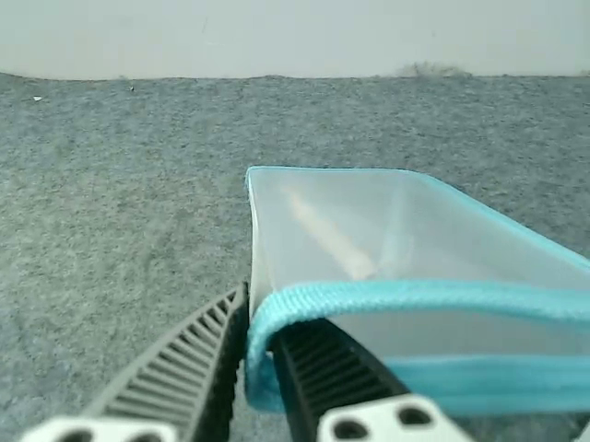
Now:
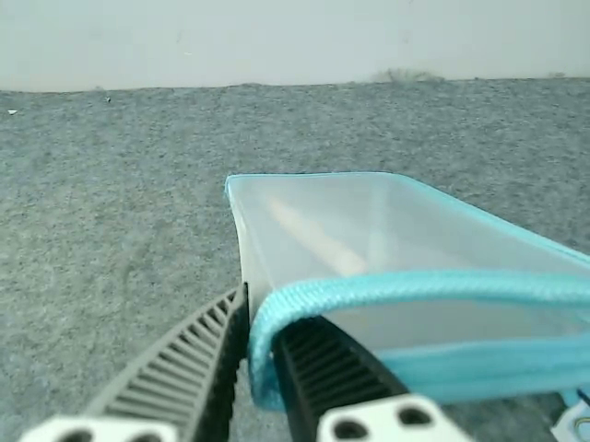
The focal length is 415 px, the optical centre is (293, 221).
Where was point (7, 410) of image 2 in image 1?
[30, 392]
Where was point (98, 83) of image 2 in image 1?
[121, 72]
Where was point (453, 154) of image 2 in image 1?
[479, 151]
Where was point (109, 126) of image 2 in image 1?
[132, 115]
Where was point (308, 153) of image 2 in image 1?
[330, 147]
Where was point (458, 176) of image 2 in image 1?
[485, 174]
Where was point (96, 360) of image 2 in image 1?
[117, 346]
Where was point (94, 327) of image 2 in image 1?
[115, 313]
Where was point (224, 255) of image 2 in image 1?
[245, 246]
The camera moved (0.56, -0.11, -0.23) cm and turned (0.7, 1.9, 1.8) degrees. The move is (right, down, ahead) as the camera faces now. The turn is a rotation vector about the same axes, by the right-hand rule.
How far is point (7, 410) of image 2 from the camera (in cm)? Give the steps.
Same point in image 1: (30, 392)
Lens distortion: small
Corrected for the turn = (30, 392) rotated by (-0.7, -1.9, -1.8) degrees = (15, 410)
Parallax in x = 15 - 7 = 8 px, too small to triangulate
Depth by eye ≈ 20.9 cm
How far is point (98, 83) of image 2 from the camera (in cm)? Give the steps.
Same point in image 1: (121, 72)
Lens distortion: small
Corrected for the turn = (121, 72) rotated by (-0.7, -1.9, -1.8) degrees = (101, 81)
Parallax in x = 101 - 98 = 3 px, too small to triangulate
Depth by eye ≈ 46.8 cm
